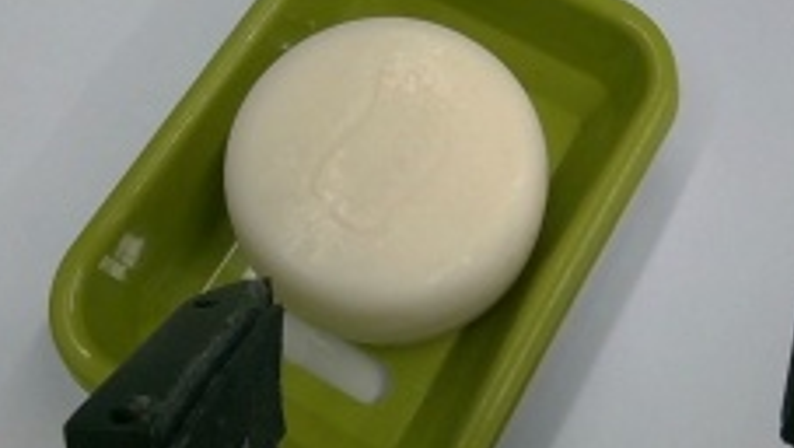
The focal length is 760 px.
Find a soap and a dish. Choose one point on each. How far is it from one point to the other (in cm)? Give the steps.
Soap: at (386, 176), depth ≈ 14.9 cm
Dish: at (603, 71), depth ≈ 18.4 cm
Gap across the image ≈ 5.7 cm
Depth gap = 18.4 - 14.9 = 3.5 cm
Distance = sqrt(gap across the image^2 + depth gap^2) = sqrt(5.7^2 + 3.5^2) = 6.7 cm
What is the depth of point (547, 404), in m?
0.18
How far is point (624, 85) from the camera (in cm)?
17.9
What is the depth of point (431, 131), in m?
0.15
